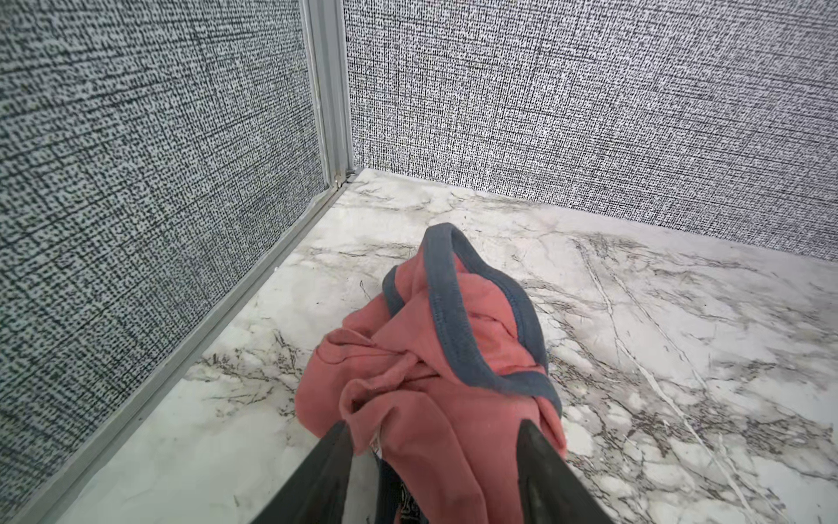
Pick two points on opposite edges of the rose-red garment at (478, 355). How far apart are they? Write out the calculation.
True span ≈ 11.0 cm
Edge pixels: (393, 468), (525, 294)
Span in pixels = √((525 − 393)² + (468 − 294)²) = 218 px
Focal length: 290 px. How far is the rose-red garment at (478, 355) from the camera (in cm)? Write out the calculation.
Depth = focal length × true span ÷ span in pixels = 290 × 11.0 ÷ 218 = 14.6 cm
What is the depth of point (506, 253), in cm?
36.1
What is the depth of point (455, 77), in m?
0.423
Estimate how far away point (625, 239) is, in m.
0.412
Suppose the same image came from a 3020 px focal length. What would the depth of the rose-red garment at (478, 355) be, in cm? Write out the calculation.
Depth = focal length × true span ÷ span in pixels = 3020 × 11.0 ÷ 218 = 152.4 cm
